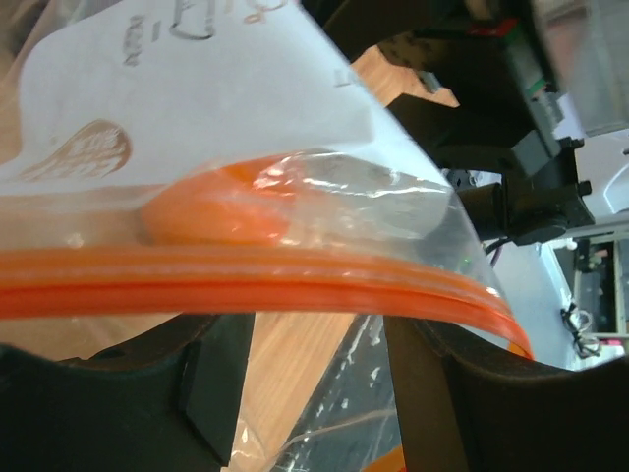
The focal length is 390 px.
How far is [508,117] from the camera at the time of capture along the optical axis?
0.152 meters

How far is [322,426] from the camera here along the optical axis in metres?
0.273

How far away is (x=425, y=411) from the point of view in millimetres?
91

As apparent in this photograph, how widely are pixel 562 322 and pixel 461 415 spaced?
33.17 inches

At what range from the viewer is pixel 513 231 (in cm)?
38.5

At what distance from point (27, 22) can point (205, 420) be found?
0.687 ft

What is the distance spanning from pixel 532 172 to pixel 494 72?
0.044 meters

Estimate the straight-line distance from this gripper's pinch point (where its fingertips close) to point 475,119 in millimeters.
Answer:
101

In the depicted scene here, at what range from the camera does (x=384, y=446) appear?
312 millimetres

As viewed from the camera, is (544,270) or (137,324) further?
(544,270)

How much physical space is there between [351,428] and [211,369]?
0.236 meters

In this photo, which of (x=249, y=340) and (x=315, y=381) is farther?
(x=315, y=381)

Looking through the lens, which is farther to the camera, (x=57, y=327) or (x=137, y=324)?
(x=137, y=324)

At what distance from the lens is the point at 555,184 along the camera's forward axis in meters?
0.348

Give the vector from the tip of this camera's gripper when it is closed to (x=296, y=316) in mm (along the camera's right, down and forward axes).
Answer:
(-17, 36, 125)

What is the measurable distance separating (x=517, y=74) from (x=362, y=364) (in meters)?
0.247

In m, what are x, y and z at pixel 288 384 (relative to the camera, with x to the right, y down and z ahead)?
(-0.022, 0.098, 0.259)

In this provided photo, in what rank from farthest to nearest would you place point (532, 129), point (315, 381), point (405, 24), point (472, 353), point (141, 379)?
point (315, 381) > point (532, 129) > point (405, 24) > point (472, 353) > point (141, 379)

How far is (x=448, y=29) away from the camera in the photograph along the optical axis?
0.141 meters

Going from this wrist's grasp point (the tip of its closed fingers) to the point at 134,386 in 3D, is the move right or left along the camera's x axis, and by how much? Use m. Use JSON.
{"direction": "left", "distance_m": 0.026}

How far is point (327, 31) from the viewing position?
0.476ft

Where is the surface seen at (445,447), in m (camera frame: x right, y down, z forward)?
(0.025, 0.041, 0.076)

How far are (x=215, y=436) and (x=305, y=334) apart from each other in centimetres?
18.0

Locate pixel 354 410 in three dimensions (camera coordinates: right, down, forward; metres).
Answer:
(0.026, 0.134, 0.299)

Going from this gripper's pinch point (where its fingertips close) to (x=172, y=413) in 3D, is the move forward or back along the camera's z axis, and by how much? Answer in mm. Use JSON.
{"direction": "back", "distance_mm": 80}

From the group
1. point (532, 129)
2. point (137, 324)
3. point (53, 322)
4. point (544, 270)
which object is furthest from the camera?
point (544, 270)

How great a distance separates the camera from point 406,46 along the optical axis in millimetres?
173
